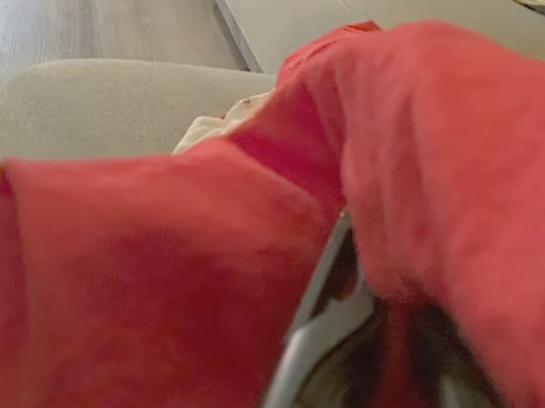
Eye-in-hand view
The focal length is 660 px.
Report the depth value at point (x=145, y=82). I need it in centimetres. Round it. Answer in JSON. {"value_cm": 57}
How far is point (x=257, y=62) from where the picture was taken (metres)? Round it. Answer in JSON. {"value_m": 1.27}
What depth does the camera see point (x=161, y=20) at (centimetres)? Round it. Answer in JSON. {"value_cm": 161}
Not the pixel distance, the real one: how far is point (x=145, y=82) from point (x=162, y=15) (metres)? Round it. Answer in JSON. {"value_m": 1.15}
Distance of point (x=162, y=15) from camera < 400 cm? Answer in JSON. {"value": true}
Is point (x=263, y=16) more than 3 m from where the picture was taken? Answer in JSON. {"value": false}
